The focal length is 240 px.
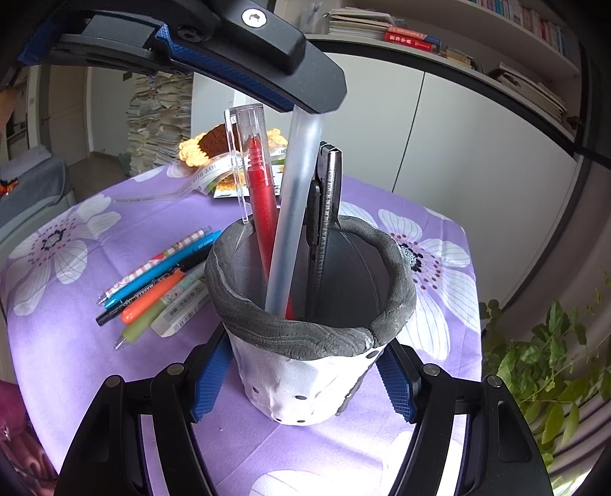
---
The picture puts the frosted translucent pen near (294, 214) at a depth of 0.076 m.
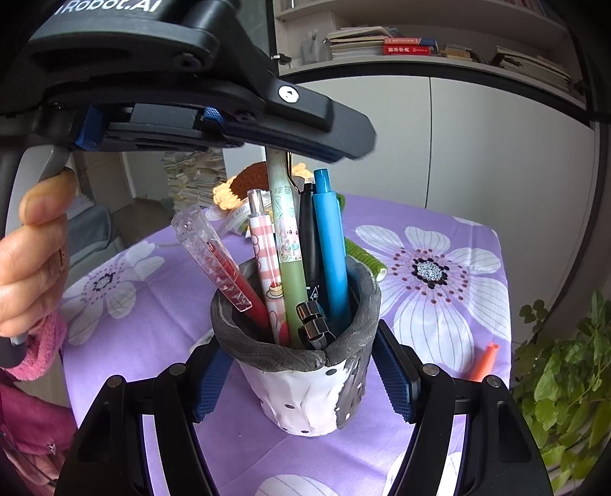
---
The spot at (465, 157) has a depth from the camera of 0.457 m.
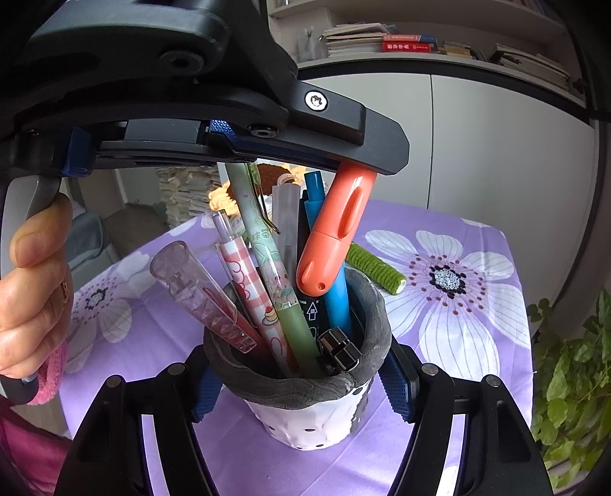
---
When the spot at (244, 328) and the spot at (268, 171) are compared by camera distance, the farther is the spot at (268, 171).
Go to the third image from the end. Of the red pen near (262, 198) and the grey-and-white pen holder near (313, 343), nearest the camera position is the grey-and-white pen holder.
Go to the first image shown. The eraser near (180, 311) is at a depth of 0.153 m.
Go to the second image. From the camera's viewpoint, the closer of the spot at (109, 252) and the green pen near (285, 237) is the green pen near (285, 237).
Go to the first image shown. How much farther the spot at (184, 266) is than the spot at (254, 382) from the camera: 0.110 m.
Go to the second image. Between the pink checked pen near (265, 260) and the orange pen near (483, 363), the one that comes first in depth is the pink checked pen.
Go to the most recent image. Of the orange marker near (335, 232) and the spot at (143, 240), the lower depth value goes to the orange marker near (335, 232).
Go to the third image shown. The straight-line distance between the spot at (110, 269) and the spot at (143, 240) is 1.836 m.
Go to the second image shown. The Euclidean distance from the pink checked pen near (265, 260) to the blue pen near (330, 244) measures 0.027 m.
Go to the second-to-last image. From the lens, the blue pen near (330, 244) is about 0.097 m away.
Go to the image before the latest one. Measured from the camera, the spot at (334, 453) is 0.108 m away.
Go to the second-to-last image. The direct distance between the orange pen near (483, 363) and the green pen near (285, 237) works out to 0.185 m.
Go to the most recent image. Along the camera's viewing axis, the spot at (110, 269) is 0.321 m out.
